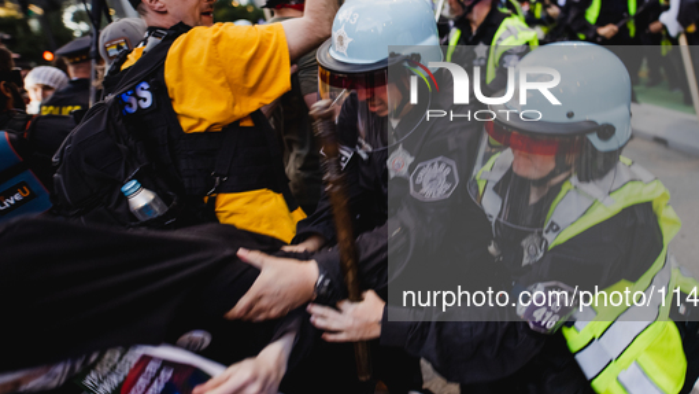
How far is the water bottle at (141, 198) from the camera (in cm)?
170.3
